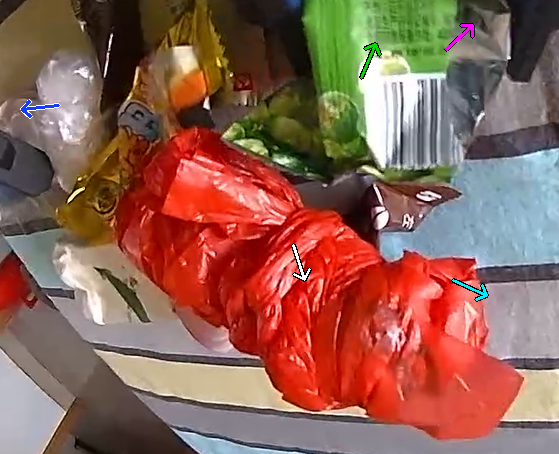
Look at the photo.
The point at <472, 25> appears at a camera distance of 8.7 cm.
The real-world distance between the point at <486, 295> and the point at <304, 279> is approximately 8.2 cm.
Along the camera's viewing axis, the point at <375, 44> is 9.0 cm out.
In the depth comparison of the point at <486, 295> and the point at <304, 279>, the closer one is the point at <304, 279>.
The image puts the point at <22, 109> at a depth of 19.3 cm.
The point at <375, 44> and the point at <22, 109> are 16.6 cm apart.
